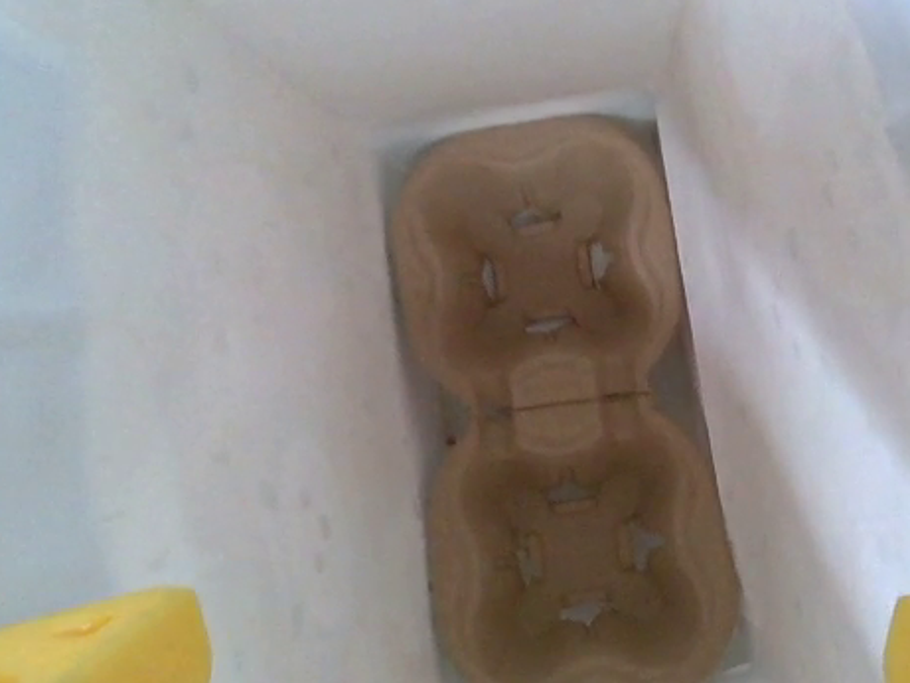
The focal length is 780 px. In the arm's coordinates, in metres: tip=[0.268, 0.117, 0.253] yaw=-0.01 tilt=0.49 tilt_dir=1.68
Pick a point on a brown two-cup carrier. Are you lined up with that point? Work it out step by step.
Brown two-cup carrier: pixel (551, 482)
Going straight down, the gripper lands at: (584, 456)
Error right in the picture ~ -0.013 m
Error up in the picture ~ -0.011 m
Picture right, in the arm's axes = (cos(yaw), sin(yaw)) = (cos(-0.01), sin(-0.01)) = (1.000, -0.010)
Picture up, in the arm's axes = (-sin(yaw), cos(yaw)) = (0.010, 1.000)
Move = error right * picture right + error up * picture up = -0.013 * (1.000, -0.010) + (-0.011) * (0.010, 1.000) = (-0.013, -0.011) m
Target = tip + move = (0.268, 0.117) + (-0.013, -0.011) = (0.255, 0.106) m
Length of the move = sqrt((-0.013)**2 + (-0.011)**2) = 0.017 m
Lined up (within 0.02 m)? 0.017 < 0.02, so yes
